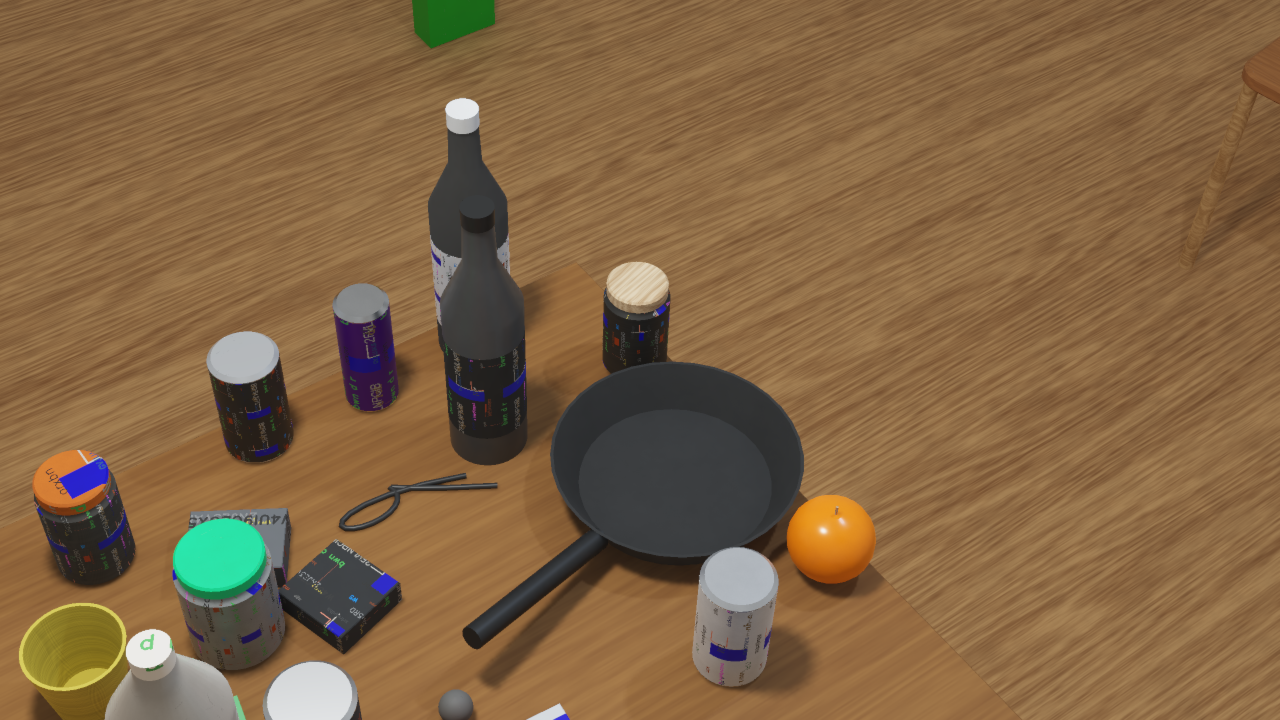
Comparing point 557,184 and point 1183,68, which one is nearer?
point 557,184

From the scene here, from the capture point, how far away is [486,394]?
156.1 centimetres

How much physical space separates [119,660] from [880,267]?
80.99 inches

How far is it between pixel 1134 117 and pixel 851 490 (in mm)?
1218

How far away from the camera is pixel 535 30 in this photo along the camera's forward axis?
12.037 feet

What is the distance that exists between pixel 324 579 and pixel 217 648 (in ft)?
0.376

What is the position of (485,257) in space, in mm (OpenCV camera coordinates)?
(-134, -89, 1467)

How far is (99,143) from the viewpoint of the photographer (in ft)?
11.047

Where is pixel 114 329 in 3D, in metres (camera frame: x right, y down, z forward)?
(-0.940, -0.055, 3.021)

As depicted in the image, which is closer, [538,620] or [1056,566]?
[538,620]

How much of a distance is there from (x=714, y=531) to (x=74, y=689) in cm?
58.1

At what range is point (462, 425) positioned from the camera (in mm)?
1603

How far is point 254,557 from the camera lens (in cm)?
140.6

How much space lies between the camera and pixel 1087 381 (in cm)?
300.9

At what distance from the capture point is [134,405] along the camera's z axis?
2.900 metres

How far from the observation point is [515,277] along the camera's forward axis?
123.77 inches

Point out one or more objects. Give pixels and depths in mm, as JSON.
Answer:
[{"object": "bottle", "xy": [484, 345], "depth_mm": 1513}]

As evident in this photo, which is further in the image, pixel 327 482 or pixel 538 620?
pixel 327 482
